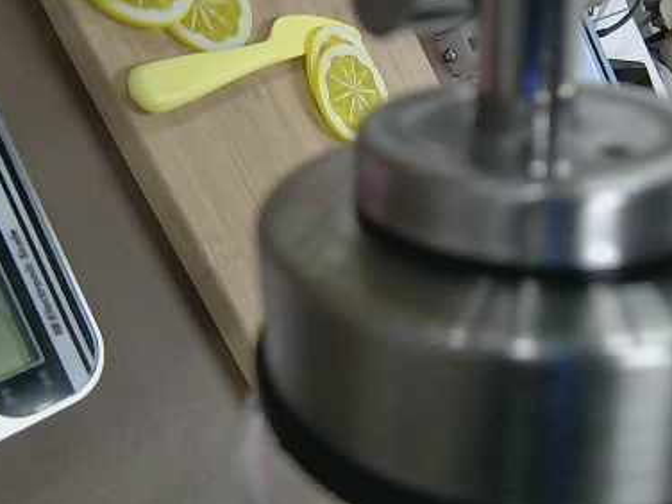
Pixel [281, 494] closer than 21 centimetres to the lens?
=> Nope.
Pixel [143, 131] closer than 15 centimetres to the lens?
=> Nope.
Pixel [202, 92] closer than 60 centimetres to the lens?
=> Yep.
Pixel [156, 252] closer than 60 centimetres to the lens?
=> Yep.
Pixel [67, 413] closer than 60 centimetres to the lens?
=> Yep.
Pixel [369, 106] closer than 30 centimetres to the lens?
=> Nope.
